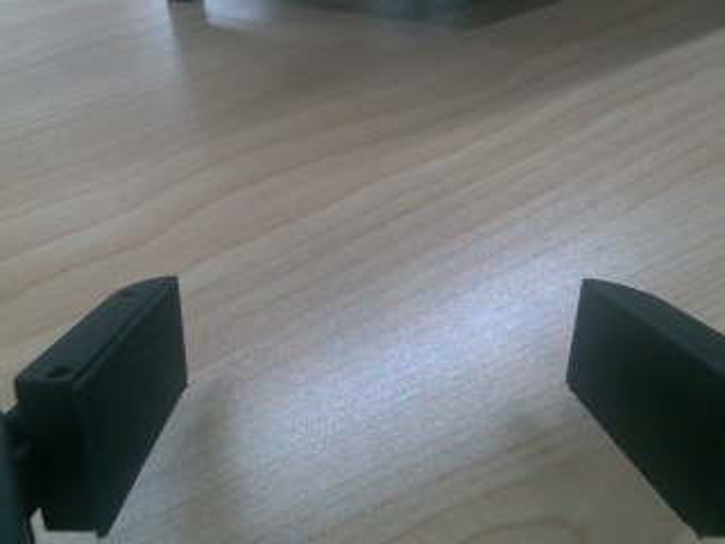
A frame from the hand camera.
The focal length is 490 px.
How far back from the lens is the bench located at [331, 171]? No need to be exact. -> 115 mm
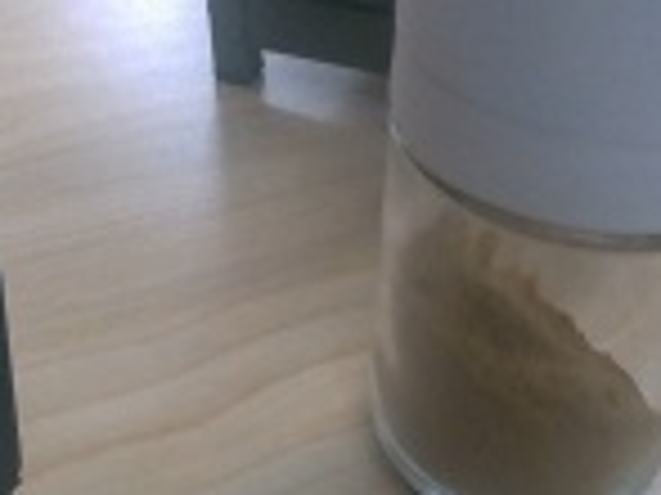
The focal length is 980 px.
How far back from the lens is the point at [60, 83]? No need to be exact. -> 310 mm
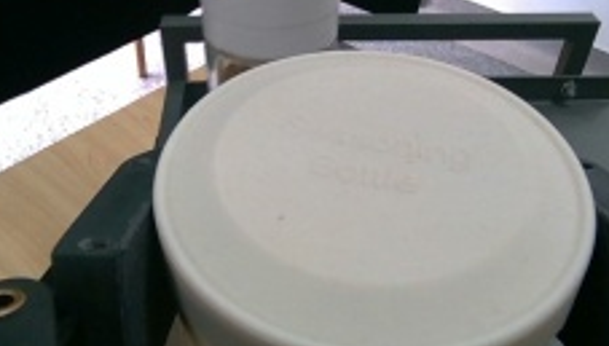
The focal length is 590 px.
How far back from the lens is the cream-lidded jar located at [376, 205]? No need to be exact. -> 70 mm
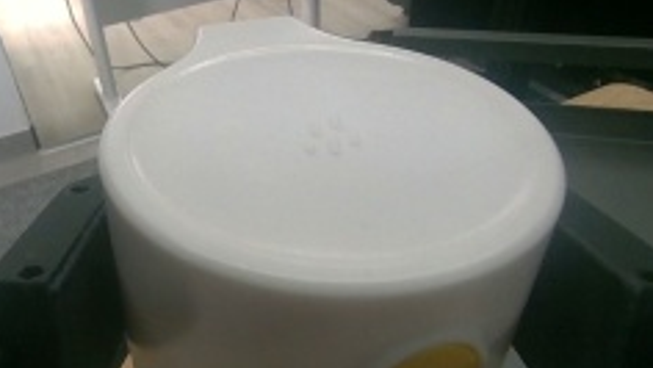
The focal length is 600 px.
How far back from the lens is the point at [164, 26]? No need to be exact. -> 2316 mm
